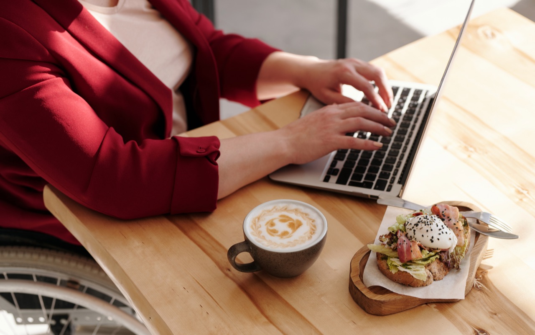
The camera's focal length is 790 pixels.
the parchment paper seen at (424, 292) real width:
12 centimetres
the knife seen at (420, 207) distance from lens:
108 centimetres
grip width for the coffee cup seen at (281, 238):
10 centimetres
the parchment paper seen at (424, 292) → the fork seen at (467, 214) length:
15 centimetres
